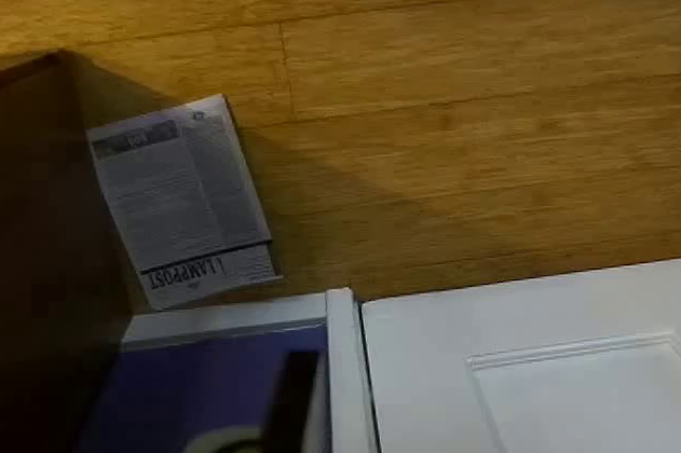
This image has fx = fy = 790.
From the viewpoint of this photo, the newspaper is 113.2 centimetres away.
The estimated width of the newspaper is 20.6 centimetres.
